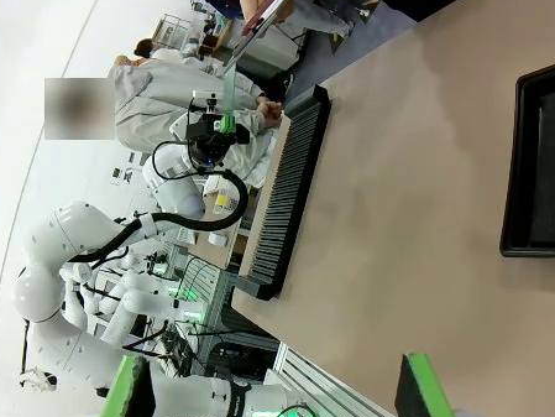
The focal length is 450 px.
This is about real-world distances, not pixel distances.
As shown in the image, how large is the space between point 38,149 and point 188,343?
3560mm

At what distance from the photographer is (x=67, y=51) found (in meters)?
4.634

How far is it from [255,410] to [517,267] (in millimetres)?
772

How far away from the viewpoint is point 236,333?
2.112 metres

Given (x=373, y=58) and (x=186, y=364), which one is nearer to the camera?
(x=373, y=58)

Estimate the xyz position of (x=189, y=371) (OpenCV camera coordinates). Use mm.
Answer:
(-432, 804, 2068)

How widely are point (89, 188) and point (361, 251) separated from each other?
471.7 cm

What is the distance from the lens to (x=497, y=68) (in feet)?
1.601

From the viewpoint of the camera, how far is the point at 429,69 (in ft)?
2.090

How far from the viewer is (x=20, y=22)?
4.341 meters

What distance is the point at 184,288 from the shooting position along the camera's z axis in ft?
8.978

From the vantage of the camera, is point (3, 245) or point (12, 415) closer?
point (12, 415)

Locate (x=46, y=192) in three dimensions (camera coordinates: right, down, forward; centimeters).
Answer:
(-261.4, -21.1, 458.4)

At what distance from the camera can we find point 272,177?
1.184 m

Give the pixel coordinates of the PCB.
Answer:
[230,79]

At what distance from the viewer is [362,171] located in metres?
0.748

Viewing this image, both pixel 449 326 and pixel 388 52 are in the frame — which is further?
pixel 388 52

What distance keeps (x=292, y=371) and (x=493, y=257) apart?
0.759m
